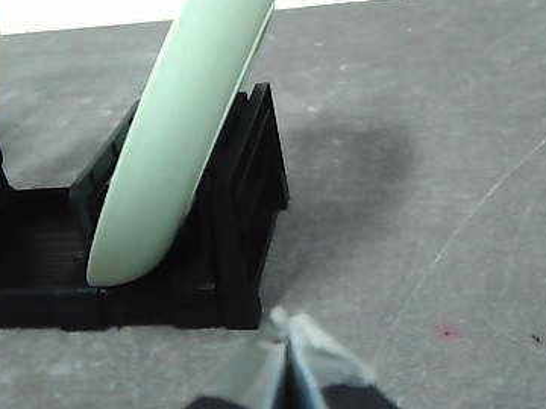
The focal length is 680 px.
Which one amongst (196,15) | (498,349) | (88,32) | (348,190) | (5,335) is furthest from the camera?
(88,32)

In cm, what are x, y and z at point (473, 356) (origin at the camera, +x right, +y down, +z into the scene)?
(8.6, 6.5, 29.2)

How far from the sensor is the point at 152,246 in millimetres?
282

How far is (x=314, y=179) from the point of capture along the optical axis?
0.44 m

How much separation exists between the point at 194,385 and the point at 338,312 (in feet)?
0.25

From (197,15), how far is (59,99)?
432 mm

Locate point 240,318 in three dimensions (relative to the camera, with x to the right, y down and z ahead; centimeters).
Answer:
(-1.6, 5.5, 32.9)

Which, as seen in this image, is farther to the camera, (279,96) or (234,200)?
(279,96)

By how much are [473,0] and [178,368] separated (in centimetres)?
53.6

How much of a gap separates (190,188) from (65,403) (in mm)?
118

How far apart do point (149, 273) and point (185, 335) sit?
0.116ft

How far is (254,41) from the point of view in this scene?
27.3 centimetres

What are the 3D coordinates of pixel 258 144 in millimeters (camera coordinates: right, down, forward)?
(-7, -31, 351)

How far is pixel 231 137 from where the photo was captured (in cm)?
32.1

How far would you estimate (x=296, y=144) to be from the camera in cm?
48.7

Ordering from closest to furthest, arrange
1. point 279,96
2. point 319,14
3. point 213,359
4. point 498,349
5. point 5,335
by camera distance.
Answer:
point 498,349 < point 213,359 < point 5,335 < point 279,96 < point 319,14

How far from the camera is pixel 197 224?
324mm

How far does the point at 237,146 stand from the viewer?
0.32m

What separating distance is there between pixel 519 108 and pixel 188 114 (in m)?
0.31

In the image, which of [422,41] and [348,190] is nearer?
[348,190]

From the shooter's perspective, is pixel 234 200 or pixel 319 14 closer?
pixel 234 200

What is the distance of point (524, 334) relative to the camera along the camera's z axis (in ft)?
0.98

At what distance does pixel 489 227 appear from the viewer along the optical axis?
0.37 m
